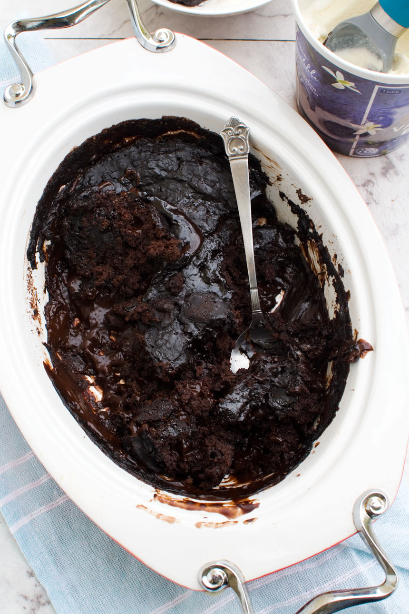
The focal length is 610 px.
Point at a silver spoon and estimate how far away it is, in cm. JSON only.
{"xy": [244, 205], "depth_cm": 43.6}
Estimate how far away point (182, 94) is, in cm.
43.2
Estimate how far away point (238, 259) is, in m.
0.457
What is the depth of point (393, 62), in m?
0.417
